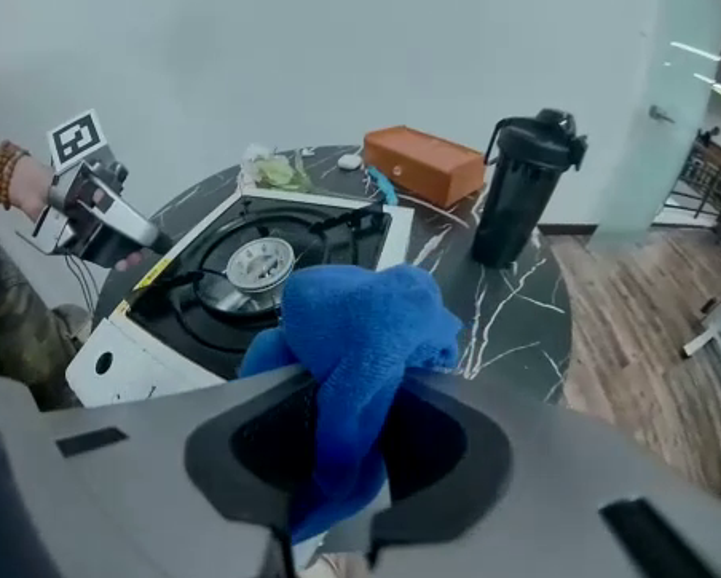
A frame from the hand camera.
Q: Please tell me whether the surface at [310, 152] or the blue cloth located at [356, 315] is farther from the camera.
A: The surface at [310, 152].
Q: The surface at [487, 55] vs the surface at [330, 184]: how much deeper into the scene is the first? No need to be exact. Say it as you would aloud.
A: Fifteen centimetres.
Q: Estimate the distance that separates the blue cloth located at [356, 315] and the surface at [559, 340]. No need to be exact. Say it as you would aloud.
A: Thirty centimetres.
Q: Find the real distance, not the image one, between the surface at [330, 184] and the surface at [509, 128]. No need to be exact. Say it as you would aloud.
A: Thirty-seven centimetres.
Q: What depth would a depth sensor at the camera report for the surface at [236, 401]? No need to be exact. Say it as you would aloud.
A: Seven centimetres.
